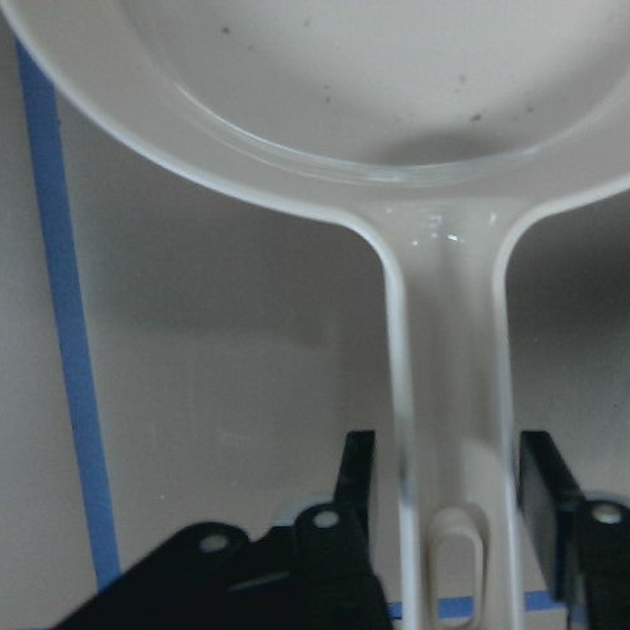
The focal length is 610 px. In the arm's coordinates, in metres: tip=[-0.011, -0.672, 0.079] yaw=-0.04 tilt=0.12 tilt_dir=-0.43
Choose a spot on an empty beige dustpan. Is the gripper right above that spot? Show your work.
Empty beige dustpan: pixel (408, 93)
Where the gripper would land: (449, 462)
Error right in the picture ≈ -0.002 m
Error up in the picture ≈ 0.098 m
Picture right, in the arm's axes = (cos(yaw), sin(yaw)) = (cos(-0.04), sin(-0.04)) = (0.999, -0.040)
Picture up, in the arm's axes = (-sin(yaw), cos(yaw)) = (0.040, 0.999)
Move = error right × picture right + error up × picture up = -0.002 × (0.999, -0.040) + 0.098 × (0.040, 0.999) = (0.002, 0.098) m
Goal = tip + move = (-0.011, -0.672) + (0.002, 0.098) = (-0.009, -0.574) m
Distance to move = √(0.002² + 0.098²) = 0.098 m
Lined up (within 0.02 m)? 0.098 ≥ 0.02, so no
